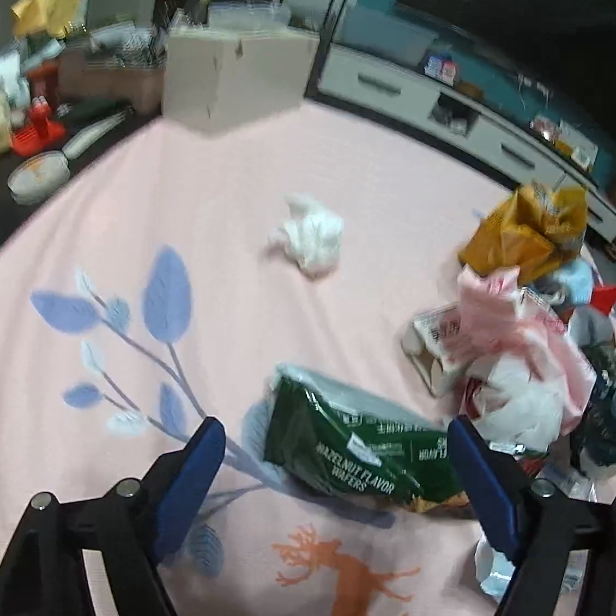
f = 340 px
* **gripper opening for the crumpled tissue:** 4.2 centimetres
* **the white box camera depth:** 26.4 centimetres
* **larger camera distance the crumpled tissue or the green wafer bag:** the crumpled tissue
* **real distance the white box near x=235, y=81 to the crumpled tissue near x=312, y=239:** 22.9 centimetres
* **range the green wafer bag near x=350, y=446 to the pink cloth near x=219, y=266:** 14.7 centimetres
